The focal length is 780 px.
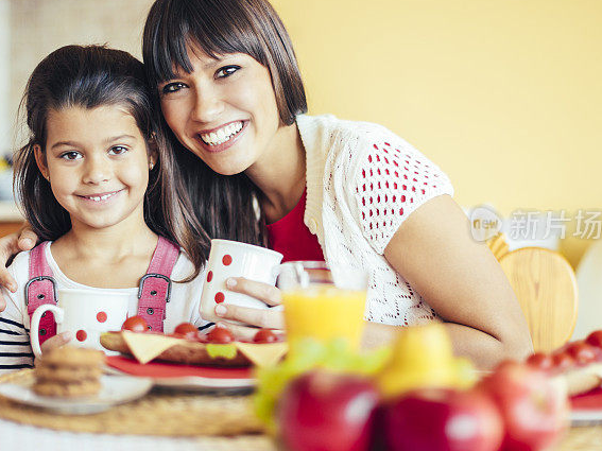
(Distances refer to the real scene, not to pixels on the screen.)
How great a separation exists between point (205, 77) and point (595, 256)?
1.53 m

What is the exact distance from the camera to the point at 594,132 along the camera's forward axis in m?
2.57

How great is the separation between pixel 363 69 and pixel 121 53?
1515 millimetres

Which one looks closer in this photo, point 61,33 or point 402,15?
point 402,15

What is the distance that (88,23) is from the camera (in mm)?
3456

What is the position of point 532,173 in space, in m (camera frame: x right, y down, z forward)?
(0.79, -0.18, 2.67)

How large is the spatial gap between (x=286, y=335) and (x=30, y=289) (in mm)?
625

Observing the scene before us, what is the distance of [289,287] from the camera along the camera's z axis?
35.5 inches

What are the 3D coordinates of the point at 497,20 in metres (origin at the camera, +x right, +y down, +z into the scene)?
(0.68, -0.71, 2.70)

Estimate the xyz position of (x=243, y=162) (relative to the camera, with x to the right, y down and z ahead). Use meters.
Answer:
(-0.11, -0.12, 1.52)

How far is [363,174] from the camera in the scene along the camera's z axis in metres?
1.37

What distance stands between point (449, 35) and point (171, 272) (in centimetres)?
168

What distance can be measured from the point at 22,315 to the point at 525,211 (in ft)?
5.92

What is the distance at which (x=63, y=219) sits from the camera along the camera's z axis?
1662 mm

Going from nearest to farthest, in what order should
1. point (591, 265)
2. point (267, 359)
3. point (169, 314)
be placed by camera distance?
point (267, 359) < point (169, 314) < point (591, 265)

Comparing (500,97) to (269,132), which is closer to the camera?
(269,132)

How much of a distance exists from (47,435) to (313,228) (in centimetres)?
84

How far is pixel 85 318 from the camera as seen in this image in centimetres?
107

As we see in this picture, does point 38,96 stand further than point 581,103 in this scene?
No

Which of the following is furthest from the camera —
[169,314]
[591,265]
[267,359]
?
[591,265]

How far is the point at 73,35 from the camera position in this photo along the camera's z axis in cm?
351

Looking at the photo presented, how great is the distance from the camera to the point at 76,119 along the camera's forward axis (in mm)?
1458

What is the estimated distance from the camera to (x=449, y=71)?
2.79 meters
